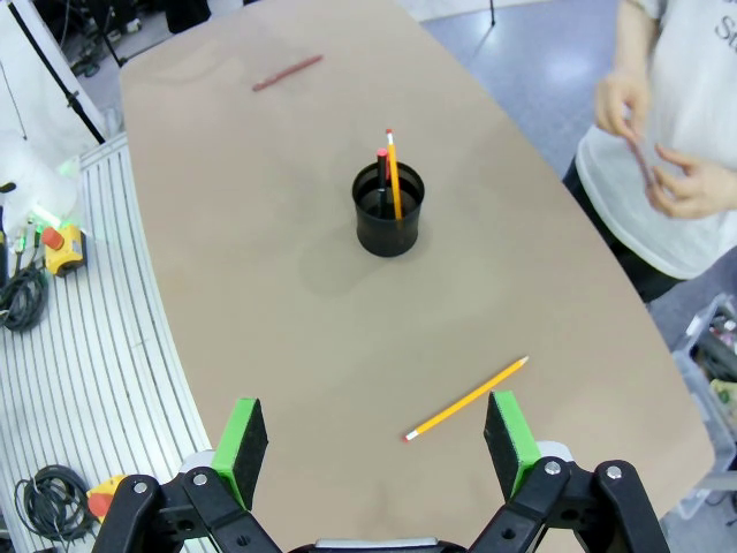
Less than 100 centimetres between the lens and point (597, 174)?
Yes.
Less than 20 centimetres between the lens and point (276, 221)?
No.
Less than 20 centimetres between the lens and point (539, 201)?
No.
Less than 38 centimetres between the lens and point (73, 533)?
No.
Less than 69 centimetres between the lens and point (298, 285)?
Yes.
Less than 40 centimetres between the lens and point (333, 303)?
No.
